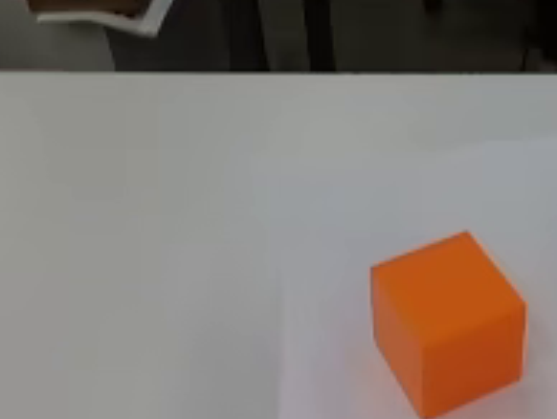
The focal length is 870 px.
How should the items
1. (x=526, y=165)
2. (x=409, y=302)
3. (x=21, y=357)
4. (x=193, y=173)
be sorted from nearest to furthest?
(x=409, y=302)
(x=526, y=165)
(x=21, y=357)
(x=193, y=173)

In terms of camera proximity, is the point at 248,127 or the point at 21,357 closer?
the point at 21,357

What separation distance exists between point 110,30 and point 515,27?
1206 millimetres

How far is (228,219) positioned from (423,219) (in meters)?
0.217

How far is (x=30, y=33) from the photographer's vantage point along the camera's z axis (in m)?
1.731

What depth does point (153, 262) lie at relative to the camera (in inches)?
24.70

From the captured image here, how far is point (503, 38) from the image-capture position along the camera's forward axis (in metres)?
2.306

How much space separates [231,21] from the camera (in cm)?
135.8

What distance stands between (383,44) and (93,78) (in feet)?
5.388

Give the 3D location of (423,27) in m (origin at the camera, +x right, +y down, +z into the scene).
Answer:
(0.405, -0.513, 2.400)

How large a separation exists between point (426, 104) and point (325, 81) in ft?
0.319

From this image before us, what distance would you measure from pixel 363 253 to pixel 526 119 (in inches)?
11.24

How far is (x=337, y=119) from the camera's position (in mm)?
714

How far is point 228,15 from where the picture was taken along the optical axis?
1354 millimetres

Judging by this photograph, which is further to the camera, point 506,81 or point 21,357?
point 506,81

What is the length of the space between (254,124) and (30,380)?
27.6cm

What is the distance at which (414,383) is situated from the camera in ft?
1.220

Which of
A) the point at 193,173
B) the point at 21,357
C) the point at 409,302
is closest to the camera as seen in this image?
the point at 409,302

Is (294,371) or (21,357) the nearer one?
(294,371)

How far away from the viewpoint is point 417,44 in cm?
234.3

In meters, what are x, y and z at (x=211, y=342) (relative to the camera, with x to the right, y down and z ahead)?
(-0.042, 0.085, 0.566)

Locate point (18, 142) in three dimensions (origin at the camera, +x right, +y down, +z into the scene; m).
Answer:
(-0.220, -0.058, 0.763)

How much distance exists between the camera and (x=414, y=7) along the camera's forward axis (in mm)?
2481
